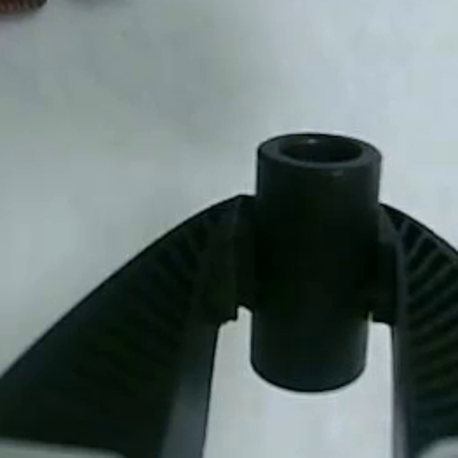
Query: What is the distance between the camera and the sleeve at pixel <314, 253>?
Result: 123 mm.
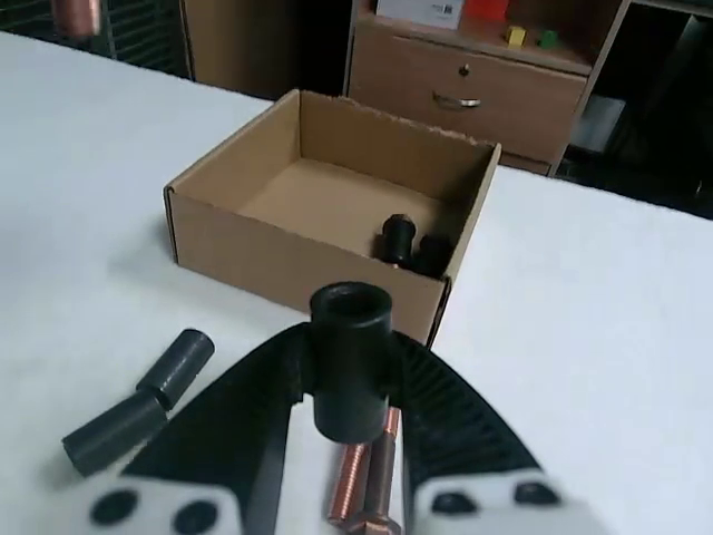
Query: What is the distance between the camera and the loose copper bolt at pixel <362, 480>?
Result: 201 mm.
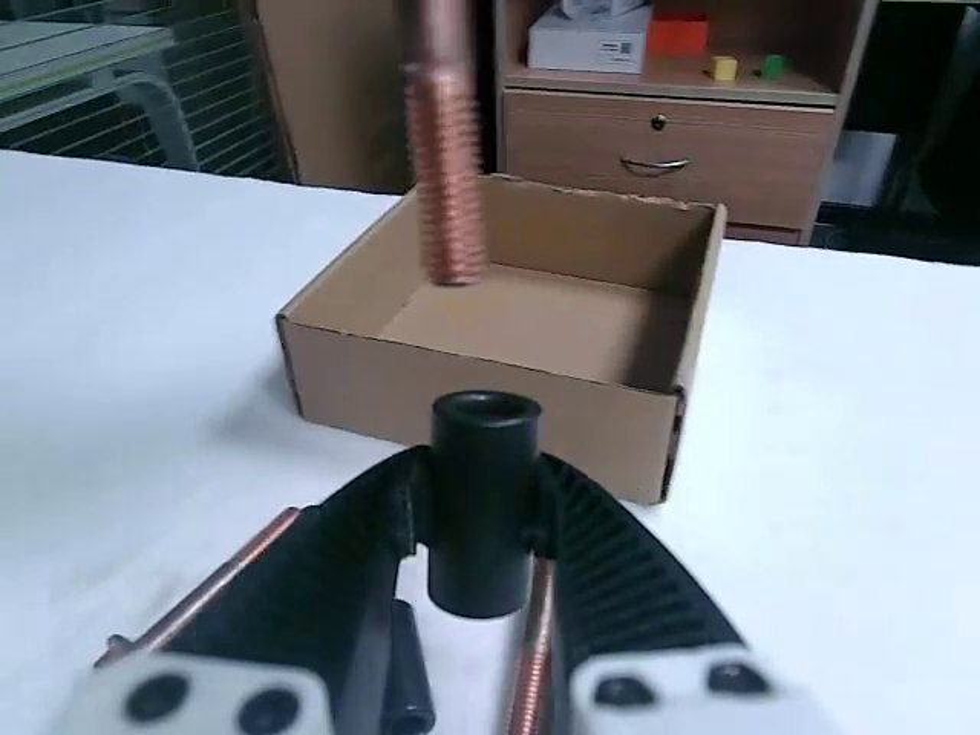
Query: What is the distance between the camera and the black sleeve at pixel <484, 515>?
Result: 125 mm.
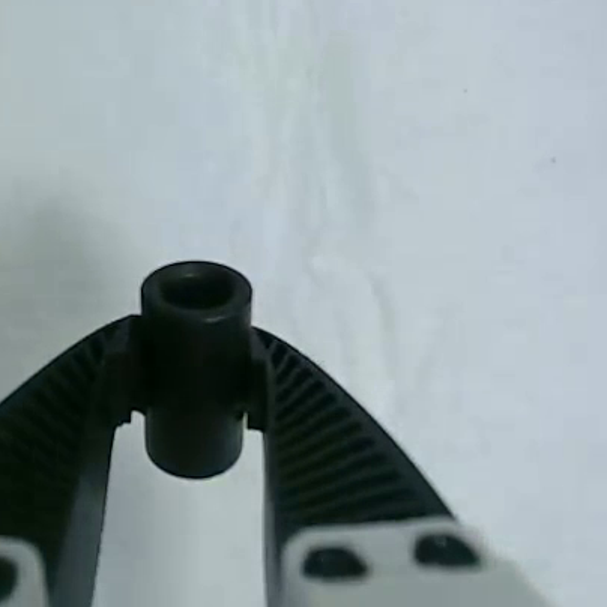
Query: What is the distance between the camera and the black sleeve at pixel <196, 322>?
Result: 120 mm.
